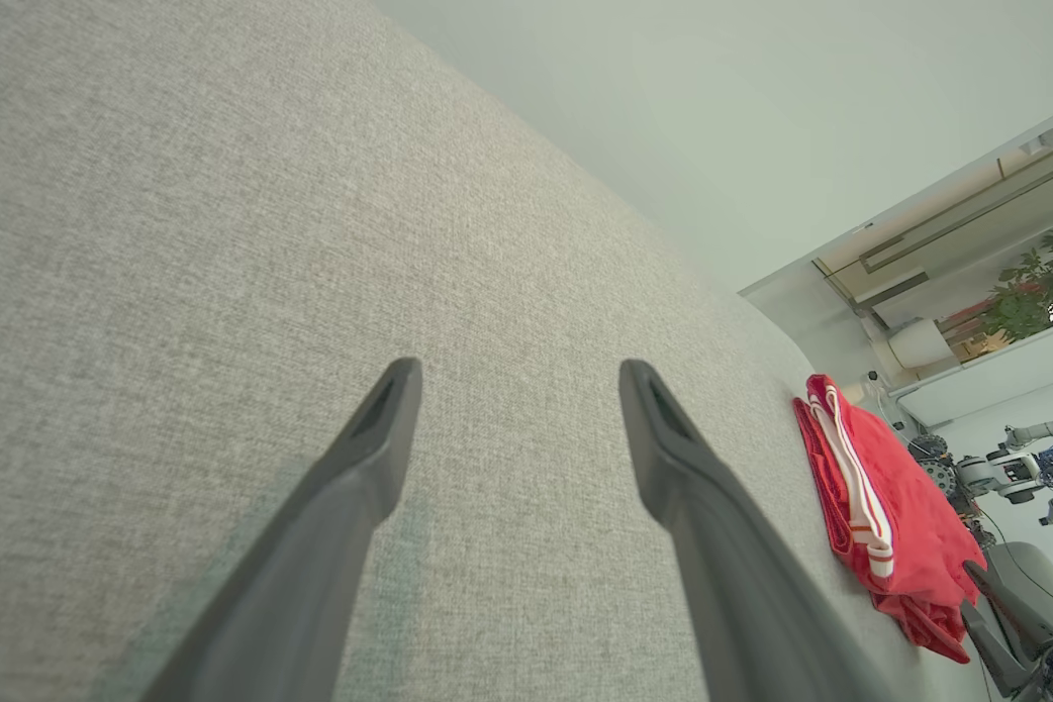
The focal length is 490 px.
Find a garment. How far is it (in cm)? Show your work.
Pixel: (900, 538)
Edge pixels: (795, 401), (961, 619)
Span in the image = √((961 − 795)² + (619 − 401)²) = 274 px
Physical span ≈ 21.0 cm
Depth = focal length × physical span / span in the image = 490 × 21.0 / 274 = 37.6 cm
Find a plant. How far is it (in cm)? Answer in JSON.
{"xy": [1022, 311], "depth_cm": 319.2}
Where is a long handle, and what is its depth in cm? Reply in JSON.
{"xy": [249, 673], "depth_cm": 5.1}
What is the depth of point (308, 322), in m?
0.144
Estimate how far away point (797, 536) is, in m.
0.307
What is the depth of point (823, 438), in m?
0.402
